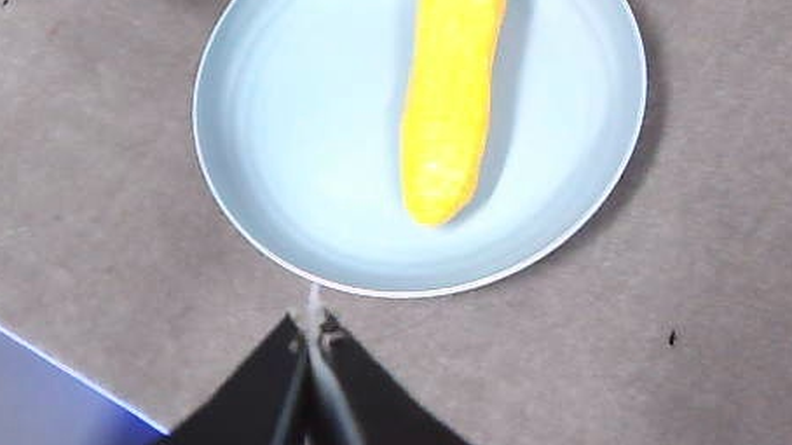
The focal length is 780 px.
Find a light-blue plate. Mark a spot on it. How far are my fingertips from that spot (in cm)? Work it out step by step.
Where the fingertips would meet: at (309, 330), depth ≈ 13.4 cm
Light-blue plate: at (302, 77), depth ≈ 38.6 cm
Ahead = object depth - fingertip depth = 38.6 - 13.4 = 25.2 cm
Right of the fingertips ≈ -0.4 cm
Down from the fingertips ≈ -7.6 cm
Total distance = sqrt(ahead^2 + right^2 + down^2) = sqrt(25.2^2 + (-0.4)^2 + (-7.6)^2) = 26.3 cm
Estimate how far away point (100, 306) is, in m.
0.37
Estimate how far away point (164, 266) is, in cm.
37.0
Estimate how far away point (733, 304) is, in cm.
30.5
